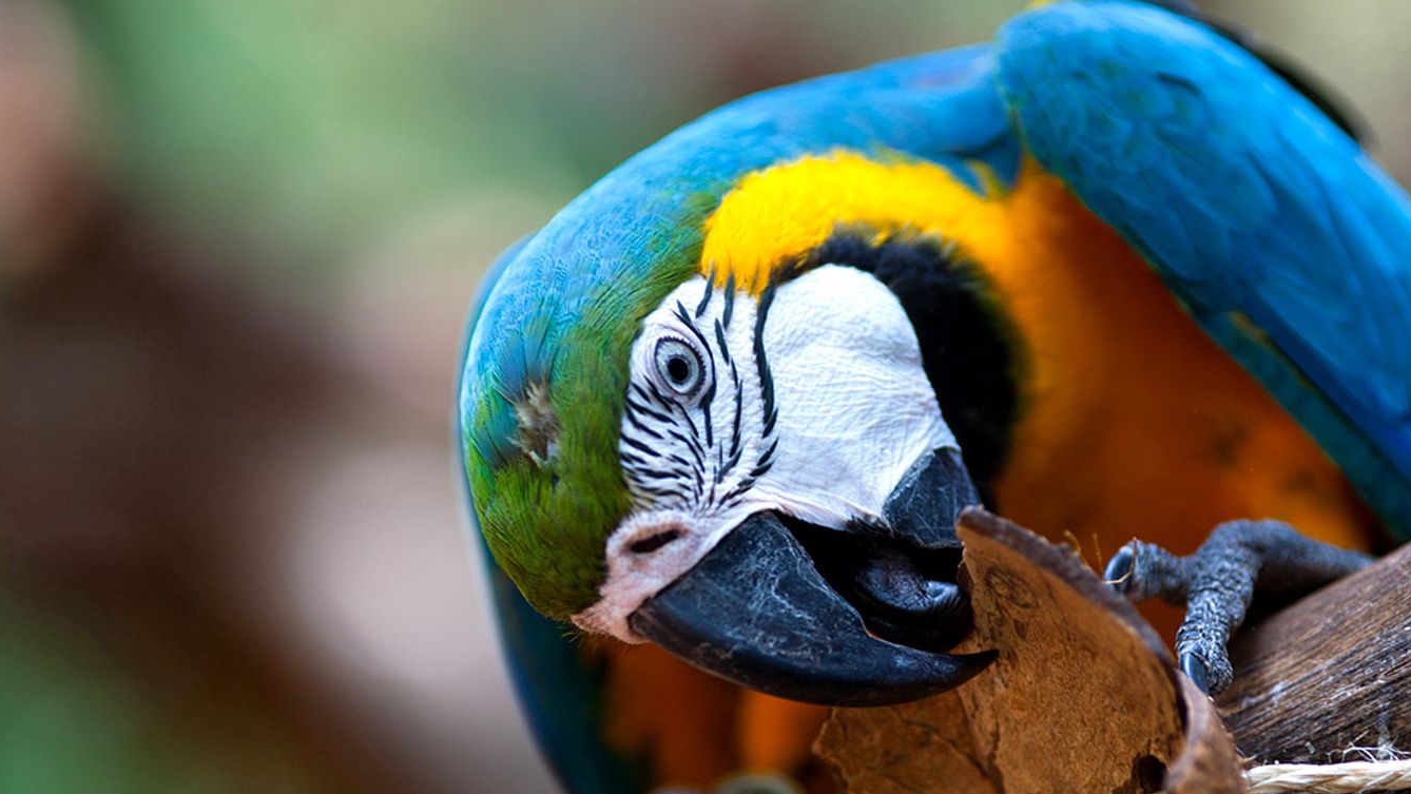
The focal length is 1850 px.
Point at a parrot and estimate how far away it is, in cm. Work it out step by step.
Pixel: (944, 376)
Opposite edges: (493, 598), (1405, 199)
Size in the image = √((1405 − 493)² + (598 − 199)²) = 995 px
Physical size ≈ 24.4 cm
Distance = focal length × physical size / size in the image = 1850 × 24.4 / 995 = 45.4 cm
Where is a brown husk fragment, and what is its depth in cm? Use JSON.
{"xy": [1065, 777], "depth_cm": 35.5}
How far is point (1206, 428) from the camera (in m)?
0.474
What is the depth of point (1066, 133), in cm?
45.9
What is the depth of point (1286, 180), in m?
0.477
